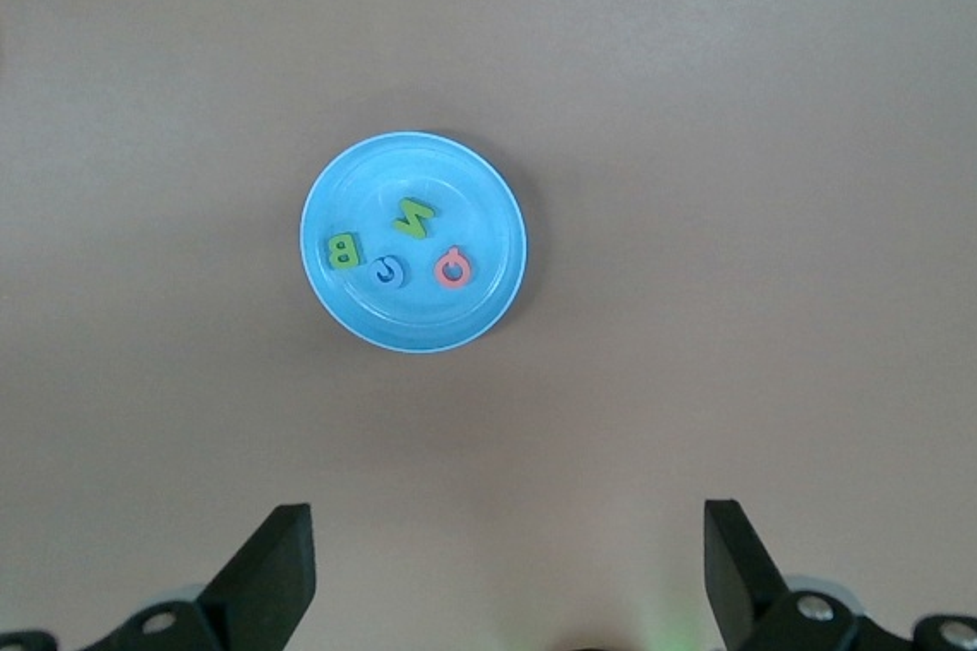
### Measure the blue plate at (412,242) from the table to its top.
21 millimeters

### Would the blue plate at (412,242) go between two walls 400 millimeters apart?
Yep

